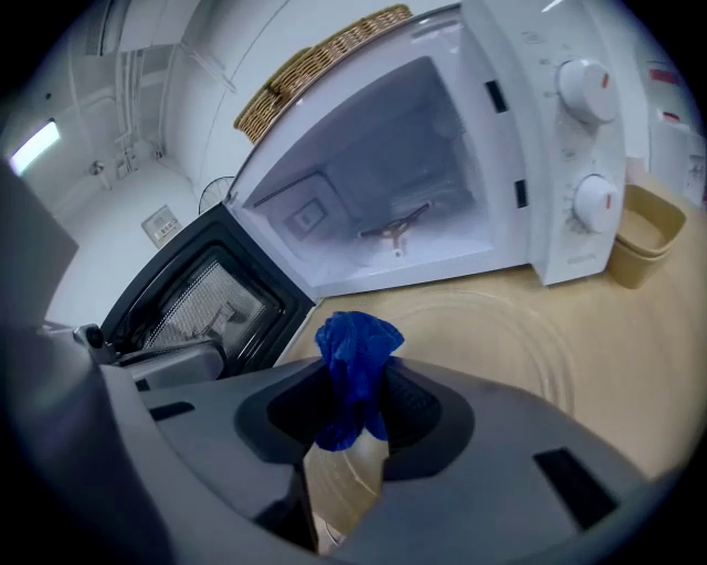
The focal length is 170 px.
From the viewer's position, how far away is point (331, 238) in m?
0.389

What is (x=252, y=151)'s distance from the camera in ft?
0.465

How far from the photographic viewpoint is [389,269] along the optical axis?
21.8 cm

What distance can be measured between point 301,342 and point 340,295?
4.44 inches

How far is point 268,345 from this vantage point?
24.6 centimetres

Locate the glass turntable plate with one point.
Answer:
(518, 343)

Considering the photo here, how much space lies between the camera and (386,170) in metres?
0.362

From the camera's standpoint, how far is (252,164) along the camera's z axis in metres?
0.155

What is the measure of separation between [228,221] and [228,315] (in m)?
0.141

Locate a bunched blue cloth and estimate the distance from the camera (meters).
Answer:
[356, 353], 0.087 meters

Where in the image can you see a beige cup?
(643, 233)

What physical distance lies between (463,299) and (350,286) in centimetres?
16.1

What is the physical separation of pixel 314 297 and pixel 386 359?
0.243 metres

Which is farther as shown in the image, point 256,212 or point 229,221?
point 256,212

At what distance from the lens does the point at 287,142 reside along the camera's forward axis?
0.129 m

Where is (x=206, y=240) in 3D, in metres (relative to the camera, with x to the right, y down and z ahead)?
(-0.208, -0.055, 0.183)

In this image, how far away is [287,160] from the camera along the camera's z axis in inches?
6.06

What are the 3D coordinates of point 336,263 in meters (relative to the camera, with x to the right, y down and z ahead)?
(-0.038, -0.032, 0.325)

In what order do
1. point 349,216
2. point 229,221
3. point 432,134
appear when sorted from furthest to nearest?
point 349,216 > point 432,134 > point 229,221

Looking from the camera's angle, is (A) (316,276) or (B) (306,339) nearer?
(B) (306,339)
